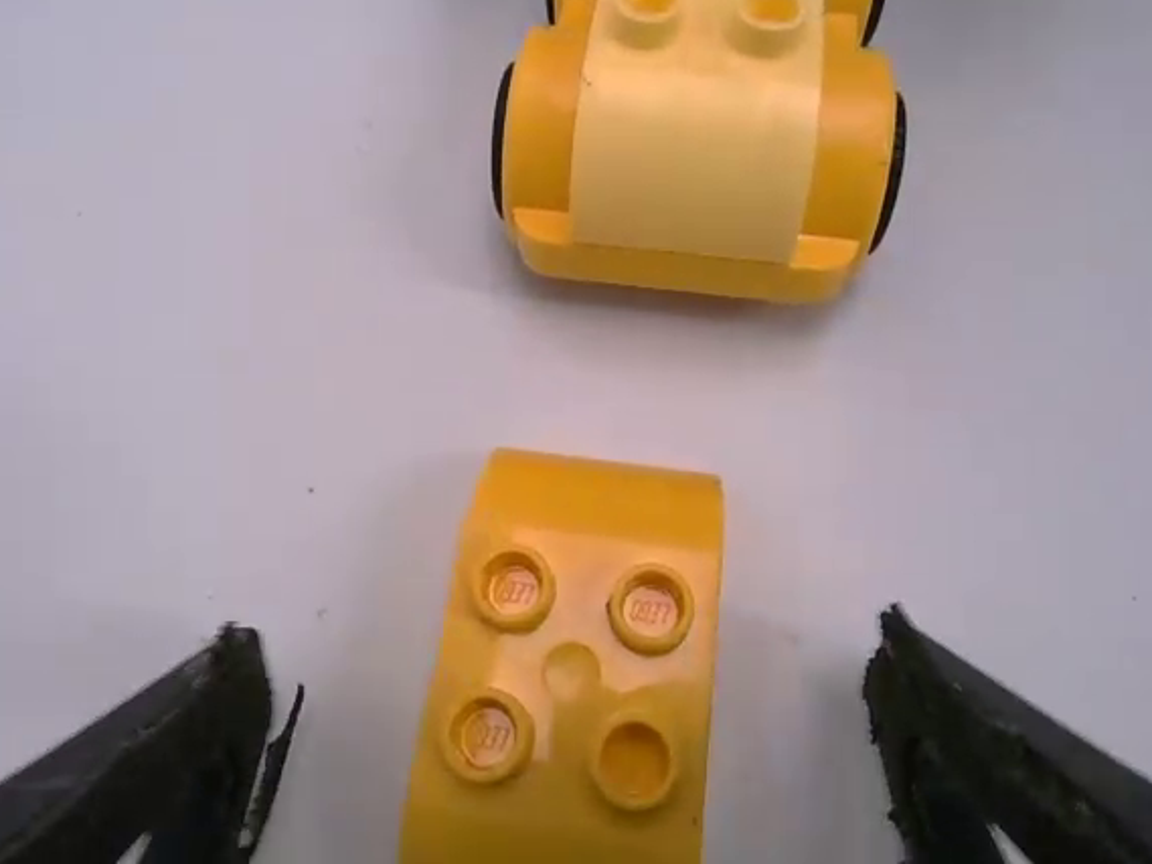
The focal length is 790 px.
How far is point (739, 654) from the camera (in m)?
0.110
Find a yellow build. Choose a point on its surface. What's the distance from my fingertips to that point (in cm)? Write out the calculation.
Where the fingertips would meet: pixel (562, 672), depth ≈ 9.5 cm
Yellow build: pixel (561, 751), depth ≈ 8.2 cm
Forward = object depth - fingertip depth = 8.2 - 9.5 = -1.3 cm
Right of the fingertips ≈ 0.0 cm
Down from the fingertips ≈ 0.4 cm
Distance = sqrt(forward^2 + right^2 + down^2) = sqrt((-1.3)^2 + 0.0^2 + 0.4^2) = 1.4 cm
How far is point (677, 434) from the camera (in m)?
0.125
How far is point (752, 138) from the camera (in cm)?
10.5
